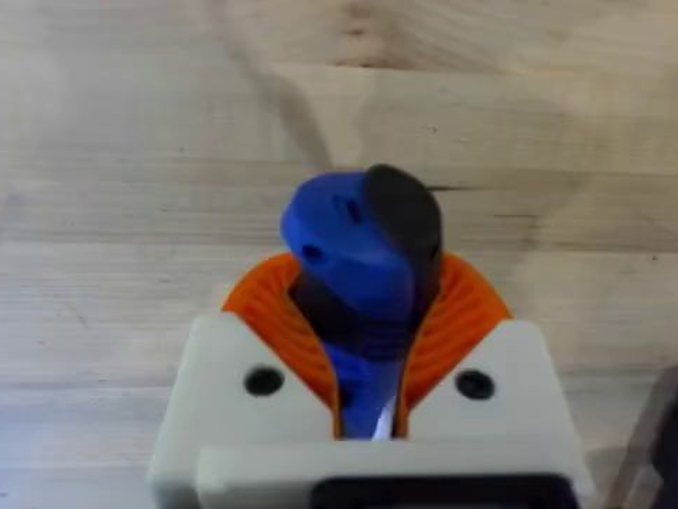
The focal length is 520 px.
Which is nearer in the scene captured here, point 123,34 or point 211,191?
point 123,34

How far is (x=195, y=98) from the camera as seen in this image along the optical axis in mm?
249

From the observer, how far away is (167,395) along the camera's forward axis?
30.7 centimetres

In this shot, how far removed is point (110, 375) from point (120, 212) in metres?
0.098

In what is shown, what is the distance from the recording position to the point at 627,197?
11.04 inches

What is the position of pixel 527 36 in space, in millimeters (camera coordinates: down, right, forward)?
(-106, 92, 247)

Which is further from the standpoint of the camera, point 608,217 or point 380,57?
point 608,217

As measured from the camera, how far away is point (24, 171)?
257 millimetres

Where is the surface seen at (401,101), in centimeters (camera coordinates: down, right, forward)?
(-7.6, 3.1, 25.4)

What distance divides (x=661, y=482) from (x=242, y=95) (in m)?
0.377

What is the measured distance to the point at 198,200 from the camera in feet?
0.875

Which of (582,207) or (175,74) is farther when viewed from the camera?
(582,207)

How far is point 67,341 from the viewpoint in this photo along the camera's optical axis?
0.954 ft

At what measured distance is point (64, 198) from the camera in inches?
10.34

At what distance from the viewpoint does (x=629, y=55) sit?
253mm

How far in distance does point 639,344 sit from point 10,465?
0.390 m

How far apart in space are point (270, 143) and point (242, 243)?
0.056 metres
